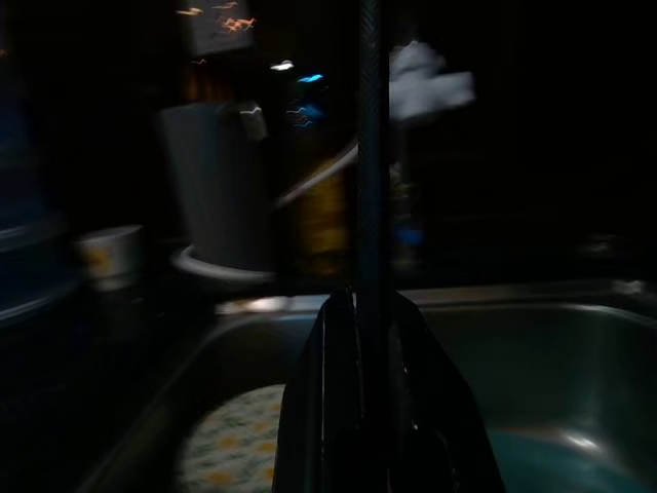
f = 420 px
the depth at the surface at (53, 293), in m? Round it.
Roughly 0.57 metres.

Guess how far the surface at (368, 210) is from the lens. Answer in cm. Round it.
It's roughly 8 centimetres from the lens.

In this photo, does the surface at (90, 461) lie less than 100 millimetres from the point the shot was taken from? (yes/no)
no

